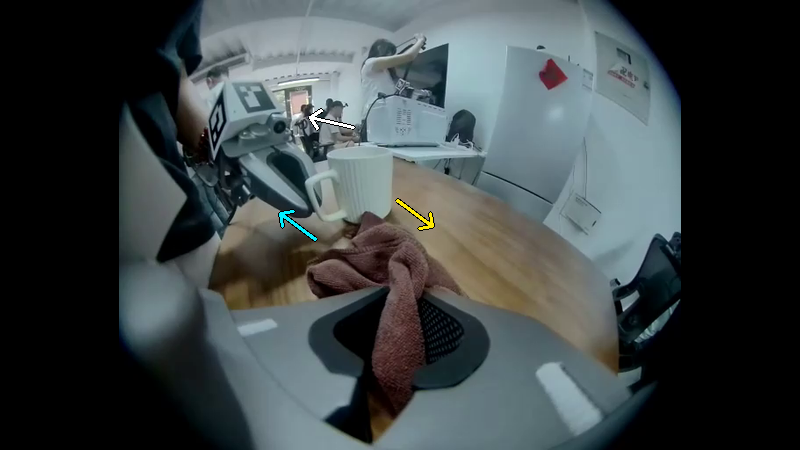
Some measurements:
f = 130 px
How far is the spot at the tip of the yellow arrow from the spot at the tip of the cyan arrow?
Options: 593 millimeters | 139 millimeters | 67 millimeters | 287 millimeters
287 millimeters
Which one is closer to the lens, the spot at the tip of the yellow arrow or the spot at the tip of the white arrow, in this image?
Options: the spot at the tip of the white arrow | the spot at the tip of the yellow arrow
the spot at the tip of the yellow arrow
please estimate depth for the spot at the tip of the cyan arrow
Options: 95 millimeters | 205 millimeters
205 millimeters
